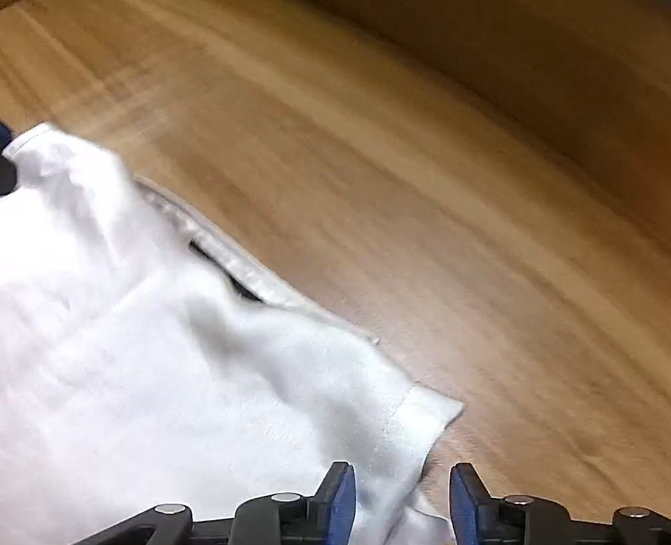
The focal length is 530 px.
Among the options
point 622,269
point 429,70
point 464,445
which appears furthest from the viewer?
point 429,70

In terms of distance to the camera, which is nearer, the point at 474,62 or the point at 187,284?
the point at 187,284

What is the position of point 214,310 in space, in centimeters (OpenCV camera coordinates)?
(-4.3, 1.2, 18.1)

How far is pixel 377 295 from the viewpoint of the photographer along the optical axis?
206 mm

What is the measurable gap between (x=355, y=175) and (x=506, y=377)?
0.117m

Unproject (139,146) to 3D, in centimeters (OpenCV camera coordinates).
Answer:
(-10.2, -6.7, 25.7)

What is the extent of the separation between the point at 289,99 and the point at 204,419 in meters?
0.183

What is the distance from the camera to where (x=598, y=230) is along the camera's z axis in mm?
235

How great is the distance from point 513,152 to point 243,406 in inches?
7.46

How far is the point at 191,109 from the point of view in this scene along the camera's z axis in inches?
10.84

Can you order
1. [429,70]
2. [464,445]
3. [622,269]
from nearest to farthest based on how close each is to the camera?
[464,445], [622,269], [429,70]

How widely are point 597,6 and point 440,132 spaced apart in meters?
0.105

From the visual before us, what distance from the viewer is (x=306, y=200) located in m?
0.236

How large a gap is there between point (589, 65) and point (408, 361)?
0.537 feet

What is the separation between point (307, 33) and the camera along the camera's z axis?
32.6 centimetres

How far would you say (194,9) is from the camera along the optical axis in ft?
1.148

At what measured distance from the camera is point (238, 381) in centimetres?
17.2

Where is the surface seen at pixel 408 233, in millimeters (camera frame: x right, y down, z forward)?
(31, -17, 226)

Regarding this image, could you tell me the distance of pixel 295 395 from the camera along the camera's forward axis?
0.547ft

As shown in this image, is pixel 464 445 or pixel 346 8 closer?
pixel 464 445

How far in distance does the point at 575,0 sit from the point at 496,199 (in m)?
0.107

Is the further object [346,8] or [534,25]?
[346,8]

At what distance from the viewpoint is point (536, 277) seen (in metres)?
0.216
